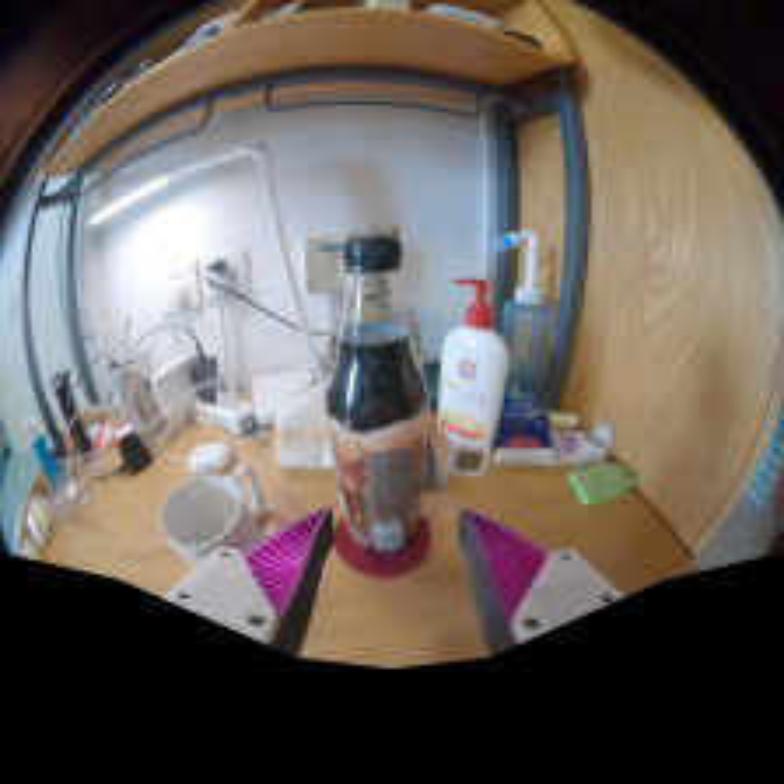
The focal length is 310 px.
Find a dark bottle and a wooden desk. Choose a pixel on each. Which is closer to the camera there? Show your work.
Dark bottle: pixel (376, 393), depth ~ 15.5 cm
Wooden desk: pixel (393, 614), depth ~ 19.0 cm
Comparison: 15.5 < 19.0
Closer to the camera: dark bottle
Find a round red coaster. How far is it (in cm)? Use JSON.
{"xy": [383, 561], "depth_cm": 23.2}
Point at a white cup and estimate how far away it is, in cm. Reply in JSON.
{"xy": [208, 512], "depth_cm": 23.3}
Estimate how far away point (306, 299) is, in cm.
46.6
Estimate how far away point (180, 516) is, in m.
0.20
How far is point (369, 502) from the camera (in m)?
0.19
